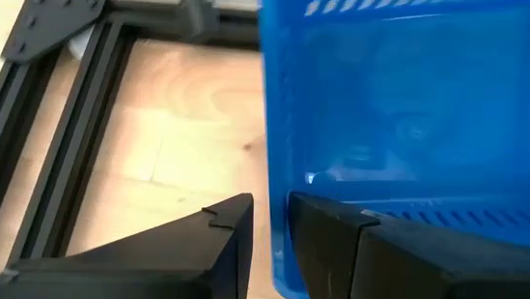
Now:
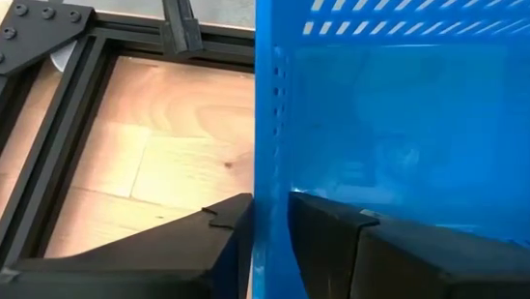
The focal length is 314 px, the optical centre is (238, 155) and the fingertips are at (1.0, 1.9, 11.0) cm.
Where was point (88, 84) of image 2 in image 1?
[106, 70]
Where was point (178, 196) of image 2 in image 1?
[197, 180]
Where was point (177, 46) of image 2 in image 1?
[193, 29]
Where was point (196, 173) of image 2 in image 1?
[214, 157]
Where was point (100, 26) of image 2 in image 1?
[116, 11]
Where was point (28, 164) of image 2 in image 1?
[52, 150]
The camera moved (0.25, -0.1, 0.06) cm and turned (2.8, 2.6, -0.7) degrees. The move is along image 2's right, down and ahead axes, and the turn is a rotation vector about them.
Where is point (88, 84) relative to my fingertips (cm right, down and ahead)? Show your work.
Match in image 1: (106, 70)
Lens distortion: small
With the camera's turn undone = (106, 70) rotated by (-2.8, -2.6, 0.7) degrees = (92, 83)
Shift in x = 92 − 88 = 4 px, too small to triangulate
Depth ≈ 20.7 cm
Right of the camera = (x − centre x) × depth ÷ focal length = (88 − 238) × 20.7 ÷ 314 = -9.9 cm
Down from the camera = (y − centre y) × depth ÷ focal length = (84 − 155) × 20.7 ÷ 314 = -4.7 cm
From the fingertips = (right, down, depth) − fingertips = (-9.9, -4.7, 20.7) − (1.0, 1.9, 11.0) = (-10.9, -6.6, 9.7) cm
Between the fingers? no
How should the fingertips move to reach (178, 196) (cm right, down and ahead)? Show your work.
Match in image 1: (197, 180)
Lens distortion: small
With the camera's turn undone = (197, 180) rotated by (-2.8, -2.6, 0.7) degrees = (182, 195)
Shift in x = 182 − 178 = 4 px, too small to triangulate
Depth ≈ 19.2 cm
Right of the camera = (x − centre x) × depth ÷ focal length = (178 − 238) × 19.2 ÷ 314 = -3.7 cm
Down from the camera = (y − centre y) × depth ÷ focal length = (196 − 155) × 19.2 ÷ 314 = 2.5 cm
From the fingertips = (right, down, depth) − fingertips = (-3.7, 2.5, 19.2) − (1.0, 1.9, 11.0) = (-4.7, 0.6, 8.2) cm
Between the fingers? no
